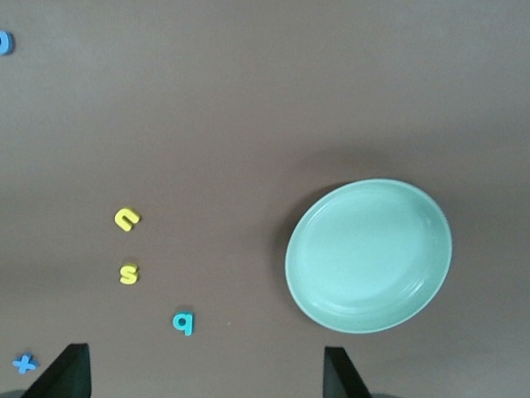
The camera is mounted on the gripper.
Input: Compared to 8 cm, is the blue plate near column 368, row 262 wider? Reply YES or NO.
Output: YES
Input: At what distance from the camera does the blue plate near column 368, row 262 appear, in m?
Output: 0.492
